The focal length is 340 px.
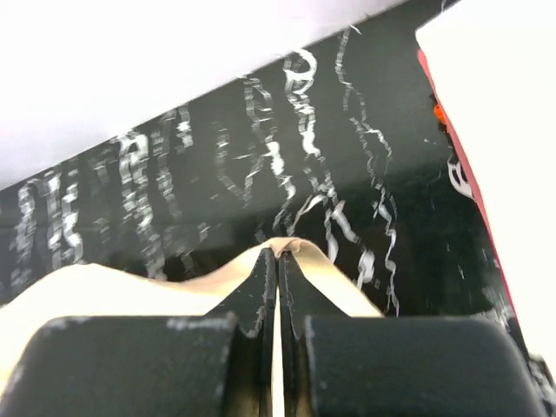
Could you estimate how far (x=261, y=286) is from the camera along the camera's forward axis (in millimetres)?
100

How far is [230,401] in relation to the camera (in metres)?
0.039

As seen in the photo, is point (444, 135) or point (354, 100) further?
point (354, 100)

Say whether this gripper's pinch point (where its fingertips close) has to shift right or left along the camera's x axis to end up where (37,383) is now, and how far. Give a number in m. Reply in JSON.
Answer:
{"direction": "left", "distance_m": 0.020}

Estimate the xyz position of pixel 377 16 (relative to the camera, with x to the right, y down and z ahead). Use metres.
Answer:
(0.072, -0.147, 0.252)

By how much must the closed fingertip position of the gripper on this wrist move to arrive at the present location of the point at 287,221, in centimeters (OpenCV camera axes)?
(0.7, -1.1, 13.8)

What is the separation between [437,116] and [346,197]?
8.5cm

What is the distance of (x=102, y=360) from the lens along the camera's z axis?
0.032 m

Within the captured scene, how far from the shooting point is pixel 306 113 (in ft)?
0.916

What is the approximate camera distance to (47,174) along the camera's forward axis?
18.13 inches

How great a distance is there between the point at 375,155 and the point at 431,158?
3.9 centimetres

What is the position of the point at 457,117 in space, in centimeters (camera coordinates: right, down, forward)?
(9.2, -4.9, 17.6)

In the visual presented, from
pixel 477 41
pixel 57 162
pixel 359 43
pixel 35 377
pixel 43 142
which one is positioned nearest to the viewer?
pixel 35 377

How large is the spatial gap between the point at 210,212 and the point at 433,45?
0.748ft

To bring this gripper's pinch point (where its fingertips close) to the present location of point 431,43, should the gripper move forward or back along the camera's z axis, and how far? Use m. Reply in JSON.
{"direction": "forward", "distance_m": 0.025}

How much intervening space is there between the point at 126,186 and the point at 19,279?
26.9 centimetres

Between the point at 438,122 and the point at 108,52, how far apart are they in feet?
0.789

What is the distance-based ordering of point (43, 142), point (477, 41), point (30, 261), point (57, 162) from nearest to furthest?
1. point (477, 41)
2. point (43, 142)
3. point (57, 162)
4. point (30, 261)

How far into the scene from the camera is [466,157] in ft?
0.593

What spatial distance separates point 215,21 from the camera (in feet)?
0.765

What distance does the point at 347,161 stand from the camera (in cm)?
26.3

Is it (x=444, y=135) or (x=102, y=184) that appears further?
(x=102, y=184)

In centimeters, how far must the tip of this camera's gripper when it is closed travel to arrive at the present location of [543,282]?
12.7

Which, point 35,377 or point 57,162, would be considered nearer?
point 35,377

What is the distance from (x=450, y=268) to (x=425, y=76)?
0.134 metres

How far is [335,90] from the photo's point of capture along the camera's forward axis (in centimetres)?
26.7

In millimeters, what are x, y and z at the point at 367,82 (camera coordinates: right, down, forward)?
(65, -98, 255)
